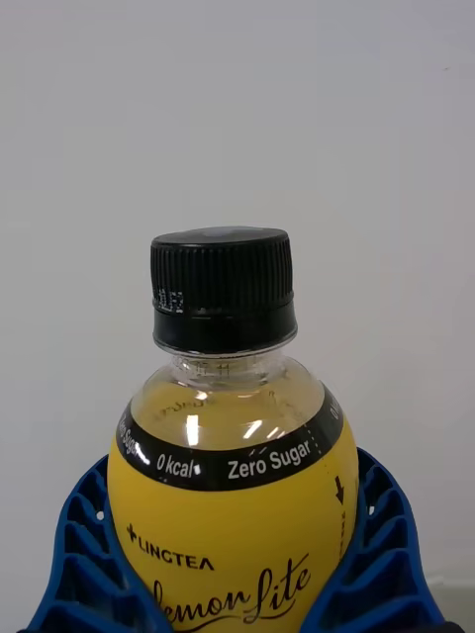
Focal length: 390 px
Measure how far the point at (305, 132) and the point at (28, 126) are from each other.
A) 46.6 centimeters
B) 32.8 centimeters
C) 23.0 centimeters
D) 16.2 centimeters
C

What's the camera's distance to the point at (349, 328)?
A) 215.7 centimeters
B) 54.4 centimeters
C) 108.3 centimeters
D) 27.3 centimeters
D

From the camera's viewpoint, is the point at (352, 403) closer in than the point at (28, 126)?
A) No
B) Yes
B

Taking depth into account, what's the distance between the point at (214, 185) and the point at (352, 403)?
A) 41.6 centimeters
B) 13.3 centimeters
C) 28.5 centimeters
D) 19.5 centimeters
D

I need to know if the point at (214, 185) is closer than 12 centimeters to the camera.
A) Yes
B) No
B

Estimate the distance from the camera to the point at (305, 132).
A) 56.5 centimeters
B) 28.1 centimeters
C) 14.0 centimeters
B

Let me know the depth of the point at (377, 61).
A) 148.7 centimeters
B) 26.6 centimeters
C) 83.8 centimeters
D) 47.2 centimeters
B

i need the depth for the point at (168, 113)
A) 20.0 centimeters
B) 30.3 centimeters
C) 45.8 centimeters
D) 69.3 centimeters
B

